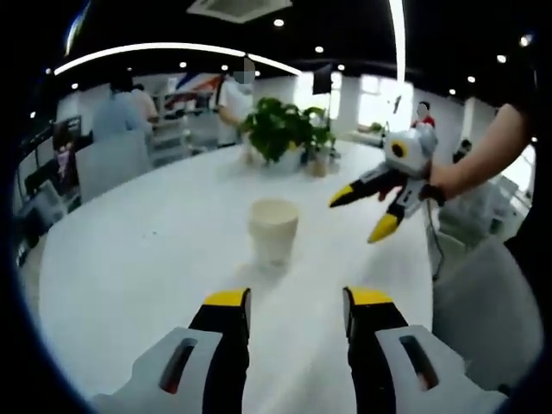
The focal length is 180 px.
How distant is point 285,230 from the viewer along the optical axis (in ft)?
0.79

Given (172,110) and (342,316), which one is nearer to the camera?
(342,316)

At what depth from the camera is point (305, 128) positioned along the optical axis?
0.63 m

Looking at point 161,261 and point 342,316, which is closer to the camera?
point 342,316

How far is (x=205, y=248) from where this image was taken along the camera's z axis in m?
0.33

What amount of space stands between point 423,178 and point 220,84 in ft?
4.97

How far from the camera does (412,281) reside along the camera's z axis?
276 mm

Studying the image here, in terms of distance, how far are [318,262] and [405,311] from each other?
0.602ft

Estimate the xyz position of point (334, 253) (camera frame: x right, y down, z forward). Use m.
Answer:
(0.082, 0.083, 0.347)

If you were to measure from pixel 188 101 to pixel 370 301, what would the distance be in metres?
5.57

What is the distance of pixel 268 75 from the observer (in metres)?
4.88

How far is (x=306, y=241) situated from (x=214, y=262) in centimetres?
18.7

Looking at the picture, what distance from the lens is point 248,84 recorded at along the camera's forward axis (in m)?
1.25

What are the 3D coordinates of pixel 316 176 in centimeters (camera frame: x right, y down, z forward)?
(9.4, -13.7, 72.4)

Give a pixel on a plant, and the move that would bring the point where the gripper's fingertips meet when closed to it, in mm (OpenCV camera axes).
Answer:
(285, 129), offset (-21, -334, 478)

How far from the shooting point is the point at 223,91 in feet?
3.71

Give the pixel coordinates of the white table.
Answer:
(128, 276)

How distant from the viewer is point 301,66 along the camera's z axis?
4.38 m

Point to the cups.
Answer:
(274, 228)
